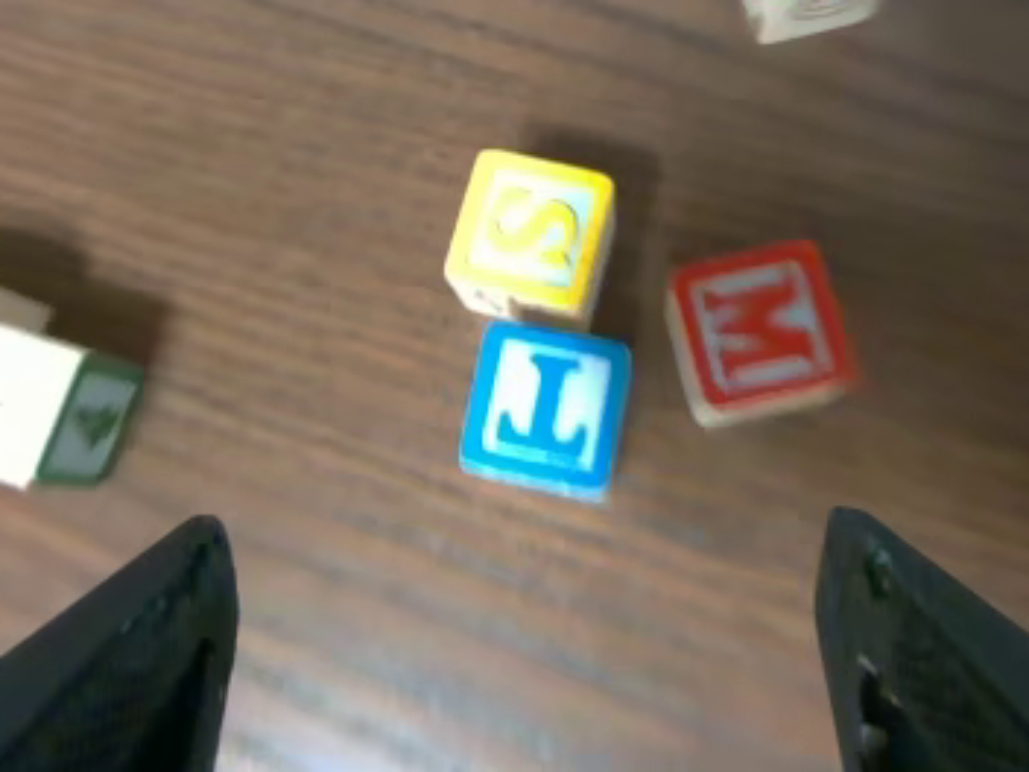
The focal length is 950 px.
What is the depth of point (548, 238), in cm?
19.8
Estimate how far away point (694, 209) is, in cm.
22.9
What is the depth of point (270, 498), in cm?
22.1
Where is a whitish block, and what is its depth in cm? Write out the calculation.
Position in the image: (27, 413)
Edge pixels: (4, 479), (50, 341)
Size in the image = sqrt((50 - 4)**2 + (479 - 341)**2) = 145 px
Physical size ~ 3.0 cm
Distance = focal length * physical size / size in the image = 950 * 3.0 / 145 = 19.7 cm
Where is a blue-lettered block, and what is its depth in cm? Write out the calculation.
Position in the image: (548, 407)
Edge pixels: (529, 487), (563, 333)
Size in the image = sqrt((563 - 529)**2 + (487 - 333)**2) = 158 px
Physical size ~ 3.1 cm
Distance = focal length * physical size / size in the image = 950 * 3.1 / 158 = 18.6 cm
